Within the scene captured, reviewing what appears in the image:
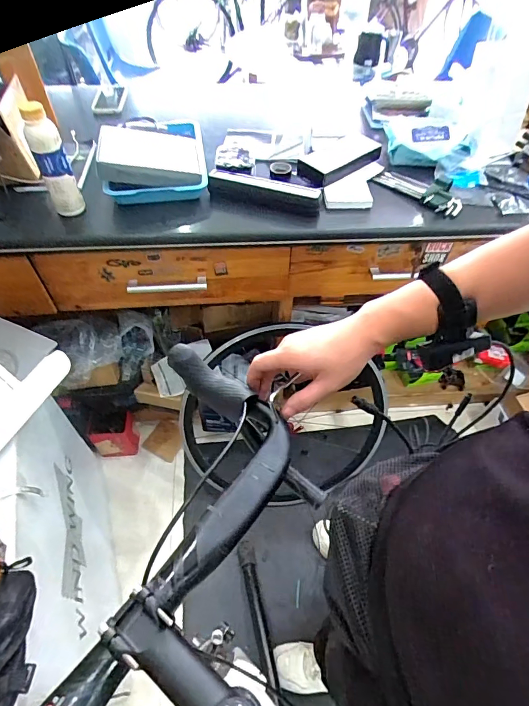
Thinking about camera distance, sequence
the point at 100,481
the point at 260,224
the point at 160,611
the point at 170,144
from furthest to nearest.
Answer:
the point at 100,481
the point at 170,144
the point at 260,224
the point at 160,611

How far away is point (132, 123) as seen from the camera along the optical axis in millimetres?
1021

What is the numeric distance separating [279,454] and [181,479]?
1099 mm

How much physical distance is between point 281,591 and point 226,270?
3.053ft

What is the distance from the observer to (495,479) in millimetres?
256

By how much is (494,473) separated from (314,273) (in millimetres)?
782

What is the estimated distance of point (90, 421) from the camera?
4.505 ft

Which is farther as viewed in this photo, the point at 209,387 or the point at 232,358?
the point at 232,358

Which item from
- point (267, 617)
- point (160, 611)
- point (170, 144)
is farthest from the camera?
point (267, 617)

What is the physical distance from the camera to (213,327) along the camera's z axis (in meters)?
1.340

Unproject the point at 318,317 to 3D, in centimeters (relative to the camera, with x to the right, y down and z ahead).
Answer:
(20.4, -13.5, 154.0)

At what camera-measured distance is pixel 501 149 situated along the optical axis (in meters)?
1.069

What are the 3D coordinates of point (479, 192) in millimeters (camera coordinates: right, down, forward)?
(518, -387, 976)

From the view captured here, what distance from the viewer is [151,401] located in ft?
4.157

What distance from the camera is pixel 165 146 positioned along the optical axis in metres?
0.989

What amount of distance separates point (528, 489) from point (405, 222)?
2.597 ft

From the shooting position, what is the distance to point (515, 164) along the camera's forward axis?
3.385ft

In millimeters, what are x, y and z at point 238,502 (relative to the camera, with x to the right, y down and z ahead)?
(-23, 134, 365)

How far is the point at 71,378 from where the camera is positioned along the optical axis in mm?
1102

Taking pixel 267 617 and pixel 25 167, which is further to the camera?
pixel 267 617

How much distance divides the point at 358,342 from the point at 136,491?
1229mm

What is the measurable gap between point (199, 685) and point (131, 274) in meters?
0.828

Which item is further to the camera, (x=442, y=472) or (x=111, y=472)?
(x=111, y=472)
